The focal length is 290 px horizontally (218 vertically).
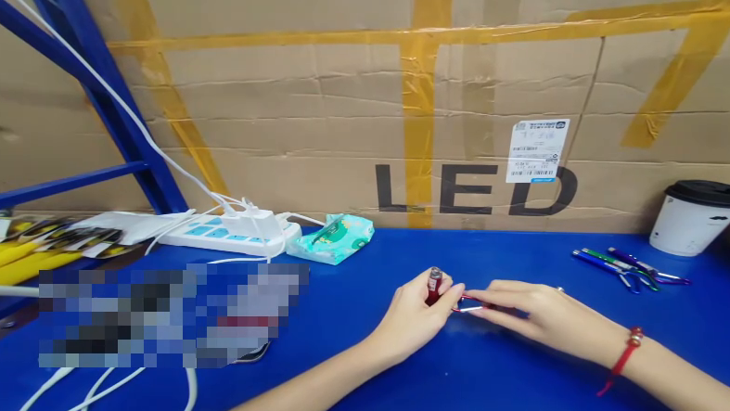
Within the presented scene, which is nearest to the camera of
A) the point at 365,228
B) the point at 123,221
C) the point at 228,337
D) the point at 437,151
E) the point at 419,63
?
the point at 228,337

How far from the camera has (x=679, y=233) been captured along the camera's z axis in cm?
38.0

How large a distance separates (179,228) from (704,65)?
32.38 inches

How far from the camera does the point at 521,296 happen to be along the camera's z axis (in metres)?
0.248

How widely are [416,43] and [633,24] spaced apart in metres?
0.256

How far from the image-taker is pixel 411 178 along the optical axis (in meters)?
0.491

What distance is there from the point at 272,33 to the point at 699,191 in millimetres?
653

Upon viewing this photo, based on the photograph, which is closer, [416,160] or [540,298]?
[540,298]

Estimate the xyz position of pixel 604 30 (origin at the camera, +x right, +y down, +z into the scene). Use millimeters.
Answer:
(288, -277, 310)

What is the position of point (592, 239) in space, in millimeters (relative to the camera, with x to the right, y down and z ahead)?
(380, 74, 445)

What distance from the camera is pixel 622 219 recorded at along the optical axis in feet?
1.464

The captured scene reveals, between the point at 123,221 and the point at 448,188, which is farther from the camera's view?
the point at 123,221

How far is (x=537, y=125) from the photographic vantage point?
0.389 m

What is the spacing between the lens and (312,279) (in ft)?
1.441

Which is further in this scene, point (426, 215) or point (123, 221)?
point (123, 221)

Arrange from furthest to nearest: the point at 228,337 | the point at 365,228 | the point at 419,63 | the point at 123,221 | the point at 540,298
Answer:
the point at 123,221 > the point at 365,228 > the point at 419,63 > the point at 228,337 > the point at 540,298

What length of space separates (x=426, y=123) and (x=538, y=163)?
0.194m

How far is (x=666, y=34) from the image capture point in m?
0.295

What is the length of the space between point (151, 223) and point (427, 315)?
0.515m

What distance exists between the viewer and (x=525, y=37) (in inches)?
13.24

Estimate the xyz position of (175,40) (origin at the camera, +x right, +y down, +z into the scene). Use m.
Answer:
(-0.254, -0.299, 0.426)

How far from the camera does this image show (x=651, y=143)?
369 millimetres

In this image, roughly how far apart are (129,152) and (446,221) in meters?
0.553
